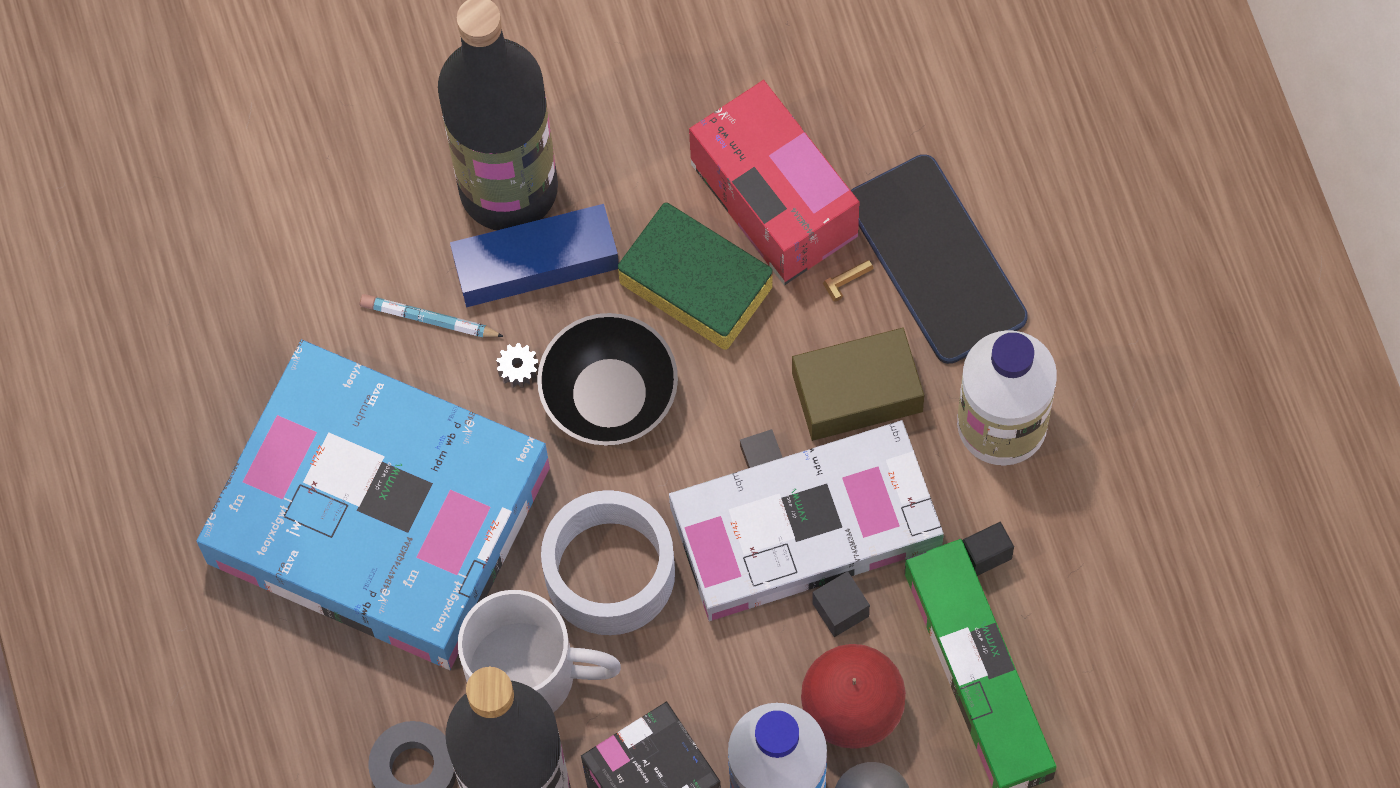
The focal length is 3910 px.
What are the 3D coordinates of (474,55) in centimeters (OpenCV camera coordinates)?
(-15.7, -23.6, 272.5)

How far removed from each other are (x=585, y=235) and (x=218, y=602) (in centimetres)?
38.6

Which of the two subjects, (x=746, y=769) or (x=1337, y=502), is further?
(x=1337, y=502)

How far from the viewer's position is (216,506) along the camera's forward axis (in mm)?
2839

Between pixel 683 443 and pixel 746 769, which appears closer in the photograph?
pixel 746 769

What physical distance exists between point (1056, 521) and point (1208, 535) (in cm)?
11.2

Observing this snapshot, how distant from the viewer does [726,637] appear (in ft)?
9.38

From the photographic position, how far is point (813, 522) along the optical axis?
2.85 meters

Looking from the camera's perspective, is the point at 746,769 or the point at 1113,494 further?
the point at 1113,494

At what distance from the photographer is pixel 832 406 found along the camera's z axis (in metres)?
2.88

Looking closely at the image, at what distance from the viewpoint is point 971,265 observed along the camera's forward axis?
9.655 feet

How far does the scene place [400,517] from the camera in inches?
111.56

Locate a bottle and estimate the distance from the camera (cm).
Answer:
(497, 123), 278.7 cm

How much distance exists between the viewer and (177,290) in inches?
116.50

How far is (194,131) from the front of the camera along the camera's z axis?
300.3 cm

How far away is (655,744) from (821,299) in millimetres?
465

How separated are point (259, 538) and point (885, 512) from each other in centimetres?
45.5

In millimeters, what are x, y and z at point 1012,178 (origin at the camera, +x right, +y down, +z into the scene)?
(238, -164, 2975)
